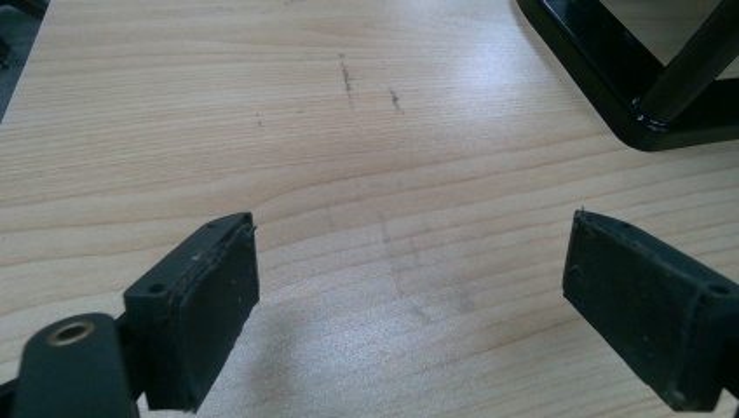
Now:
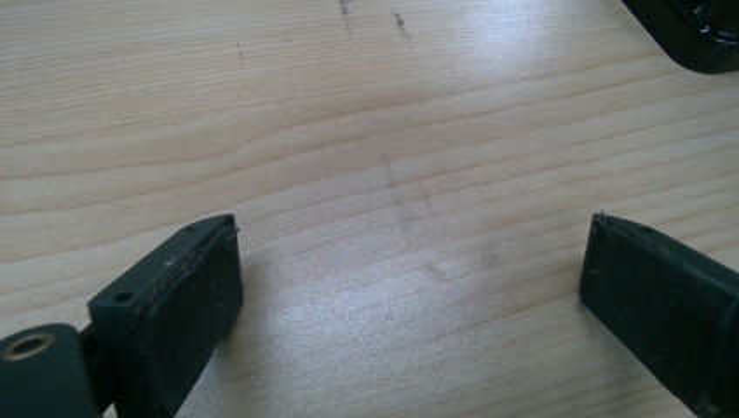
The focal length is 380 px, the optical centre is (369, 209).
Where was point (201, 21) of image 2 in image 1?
[226, 93]
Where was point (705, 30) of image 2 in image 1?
[640, 118]
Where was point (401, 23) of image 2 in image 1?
[396, 100]
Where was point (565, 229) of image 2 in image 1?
[529, 280]
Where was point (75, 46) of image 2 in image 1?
[118, 111]
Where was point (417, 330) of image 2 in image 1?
[406, 364]
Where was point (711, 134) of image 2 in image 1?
[648, 203]
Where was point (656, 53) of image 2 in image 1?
[605, 132]
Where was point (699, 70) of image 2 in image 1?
[639, 148]
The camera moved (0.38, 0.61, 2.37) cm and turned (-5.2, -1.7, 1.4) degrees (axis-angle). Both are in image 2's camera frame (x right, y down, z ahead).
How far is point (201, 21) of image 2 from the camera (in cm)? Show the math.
In image 1: (226, 93)
Lens distortion: small
With the camera's turn undone = (226, 93) rotated by (5.2, 1.7, -1.4) degrees = (231, 59)
Parallax in y = 59 - 21 = 38 px
Pixels from centre = 59 - 209 = -150 px
Depth = (focal length * move down - pixels from centre * move ahead) / parallax = (380 * 0.61 - (-150) * 2.37) / 38 = (231.8 - (-355.5)) / 38 = 587.3 / 38 = 15.5 cm
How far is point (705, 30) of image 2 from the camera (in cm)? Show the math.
In image 1: (640, 118)
Lens distortion: small
With the camera's turn undone = (640, 118) rotated by (5.2, 1.7, -1.4) degrees = (662, 71)
Parallax in x = 662 - 705 = -43 px
Pixels from centre = 662 - 369 = 293 px
Depth = (focal length * move right - pixels from centre * move ahead) / parallax = (380 * 0.38 - 293 * 2.37) / (-43) = (144.4 - 694.41) / (-43) = -550.01 / (-43) = 12.8 cm
